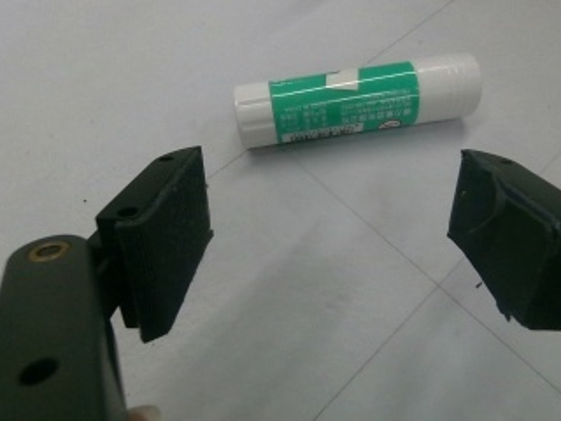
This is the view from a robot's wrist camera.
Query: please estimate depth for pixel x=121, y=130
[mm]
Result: 176 millimeters.
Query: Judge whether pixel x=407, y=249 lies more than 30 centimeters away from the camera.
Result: No.
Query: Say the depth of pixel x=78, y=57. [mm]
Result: 203 millimeters.
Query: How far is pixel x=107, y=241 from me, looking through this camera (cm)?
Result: 7.8 centimeters.
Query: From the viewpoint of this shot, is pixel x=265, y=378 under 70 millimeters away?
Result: No.
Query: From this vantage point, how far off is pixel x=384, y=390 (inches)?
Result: 4.6 inches.
